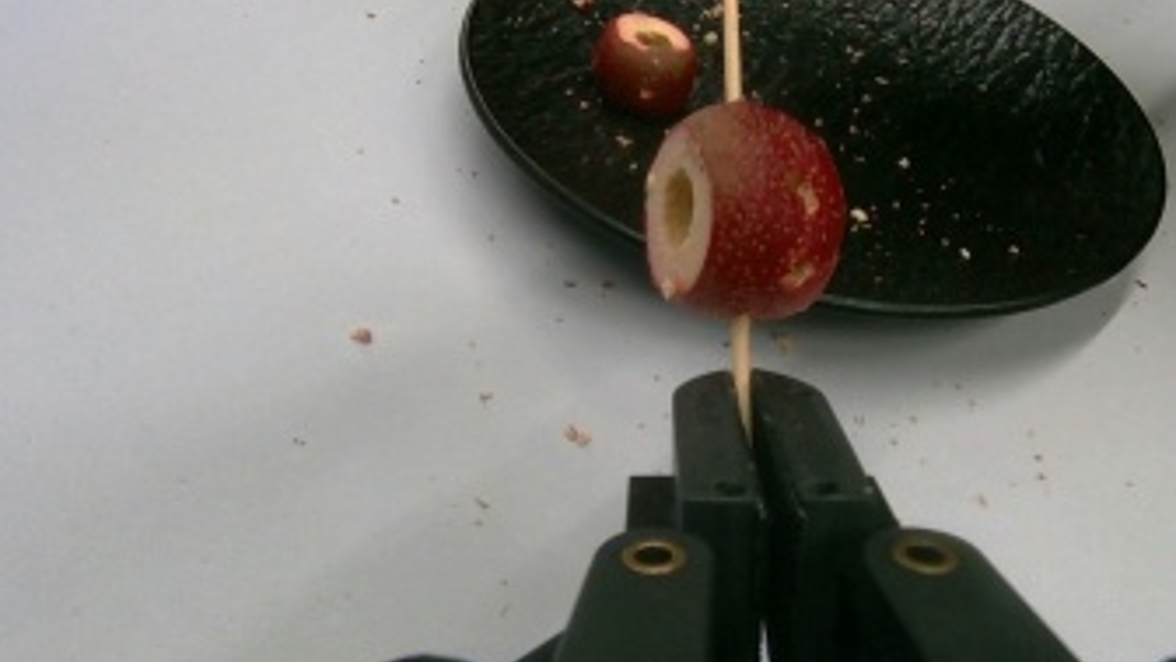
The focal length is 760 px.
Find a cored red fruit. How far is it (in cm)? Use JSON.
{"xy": [747, 201], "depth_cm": 8.1}
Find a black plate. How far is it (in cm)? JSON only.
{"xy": [985, 127], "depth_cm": 24.0}
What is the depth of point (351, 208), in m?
0.196
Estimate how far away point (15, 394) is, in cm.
15.0
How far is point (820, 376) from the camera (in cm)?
18.1
